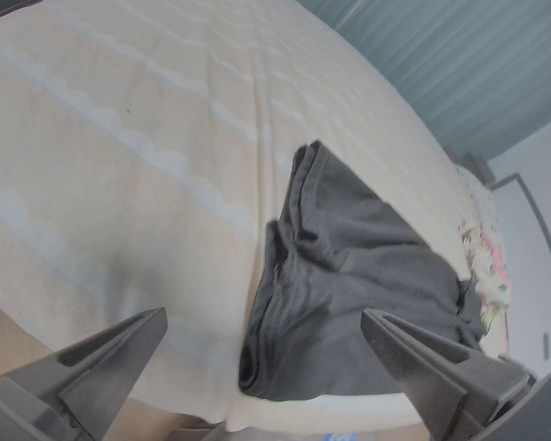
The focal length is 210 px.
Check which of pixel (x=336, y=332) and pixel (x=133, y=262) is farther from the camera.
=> pixel (x=336, y=332)
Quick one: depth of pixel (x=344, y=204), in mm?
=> 186
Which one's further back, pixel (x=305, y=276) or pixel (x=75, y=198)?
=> pixel (x=305, y=276)
